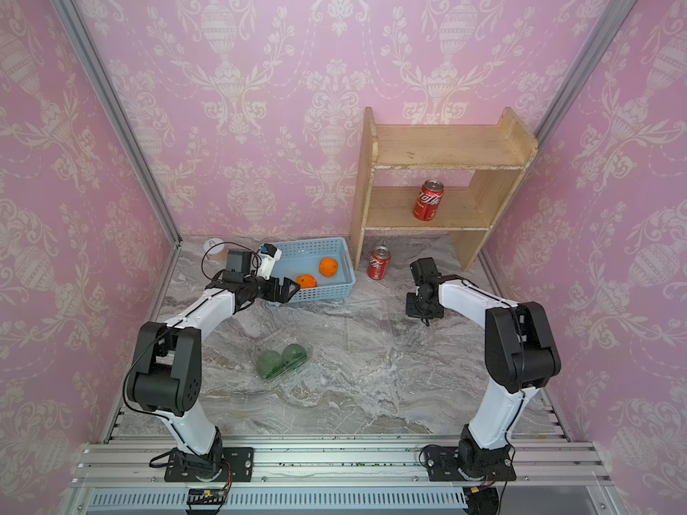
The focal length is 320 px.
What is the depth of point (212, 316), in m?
0.591
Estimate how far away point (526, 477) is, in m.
0.734
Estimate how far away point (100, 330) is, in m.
0.841
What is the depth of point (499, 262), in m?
1.167
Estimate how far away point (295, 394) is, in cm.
86.2
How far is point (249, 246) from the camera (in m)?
1.208
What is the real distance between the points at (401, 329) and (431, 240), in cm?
42.6
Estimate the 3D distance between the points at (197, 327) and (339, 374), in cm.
49.6
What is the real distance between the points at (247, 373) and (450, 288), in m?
0.582
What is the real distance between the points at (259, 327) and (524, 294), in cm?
85.5
